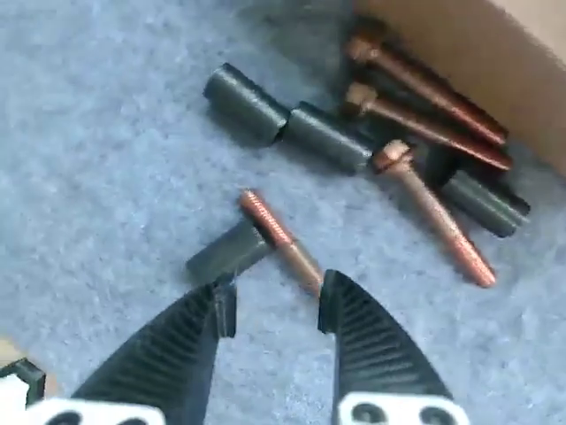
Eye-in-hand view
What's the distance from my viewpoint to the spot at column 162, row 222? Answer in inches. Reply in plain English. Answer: Close to 7.3 inches.
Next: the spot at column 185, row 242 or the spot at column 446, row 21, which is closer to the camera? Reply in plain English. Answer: It's the spot at column 446, row 21.
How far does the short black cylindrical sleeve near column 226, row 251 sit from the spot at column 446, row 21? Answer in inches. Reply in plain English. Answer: About 4.6 inches apart.
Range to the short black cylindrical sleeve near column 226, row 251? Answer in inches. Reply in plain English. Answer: That's 6.6 inches.
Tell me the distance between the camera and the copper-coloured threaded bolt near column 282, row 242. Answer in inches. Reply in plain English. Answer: The copper-coloured threaded bolt near column 282, row 242 sits about 6.9 inches away.
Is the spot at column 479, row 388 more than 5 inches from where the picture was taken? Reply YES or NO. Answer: YES
